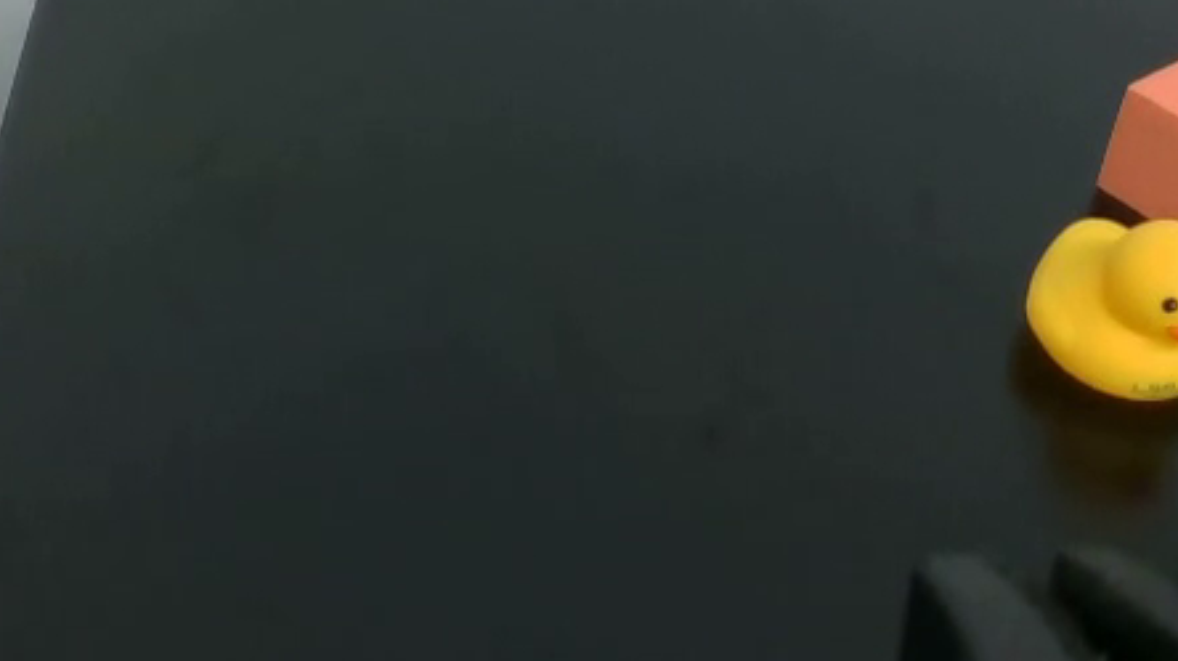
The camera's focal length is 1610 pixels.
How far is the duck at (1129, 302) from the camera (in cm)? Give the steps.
Real size ≈ 4.3 cm
Opposite edges: (1126, 396), (1132, 229)
Size in the image = √((1132 - 1126)² + (396 - 229)²) = 167 px
Distance = focal length · real size / size in the image = 1610 · 4.3 / 167 = 41.5 cm
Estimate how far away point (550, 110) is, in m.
0.523
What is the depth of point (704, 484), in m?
0.401
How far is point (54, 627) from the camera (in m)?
0.369
